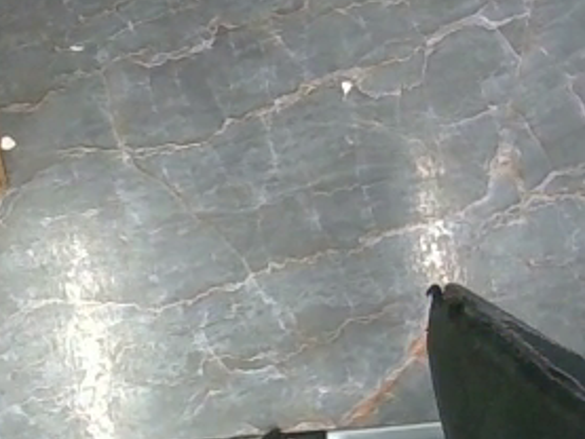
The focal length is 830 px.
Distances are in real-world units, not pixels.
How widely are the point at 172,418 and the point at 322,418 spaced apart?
0.069 metres

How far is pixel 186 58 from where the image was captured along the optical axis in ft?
1.199

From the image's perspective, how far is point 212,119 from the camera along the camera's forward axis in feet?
1.204

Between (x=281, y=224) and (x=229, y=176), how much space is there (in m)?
0.032

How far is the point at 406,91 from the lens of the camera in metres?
0.361

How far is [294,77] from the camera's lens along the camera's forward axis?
36.3 centimetres

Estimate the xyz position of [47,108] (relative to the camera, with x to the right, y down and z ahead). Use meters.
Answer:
(-0.113, -0.051, 0.371)

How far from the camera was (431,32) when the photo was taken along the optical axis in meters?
0.358

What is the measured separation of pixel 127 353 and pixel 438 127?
17.3 cm

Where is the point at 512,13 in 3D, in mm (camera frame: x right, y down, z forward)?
(91, -86, 355)

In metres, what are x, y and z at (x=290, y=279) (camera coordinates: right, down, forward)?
(-0.002, 0.027, 0.371)

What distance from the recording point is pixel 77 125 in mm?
371

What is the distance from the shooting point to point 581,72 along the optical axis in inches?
13.99

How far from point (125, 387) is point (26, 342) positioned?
52mm

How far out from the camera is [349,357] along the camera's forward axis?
0.373 metres

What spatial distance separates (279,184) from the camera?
36.8 cm

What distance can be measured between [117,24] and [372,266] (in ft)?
0.517

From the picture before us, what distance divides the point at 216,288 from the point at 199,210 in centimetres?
3.6
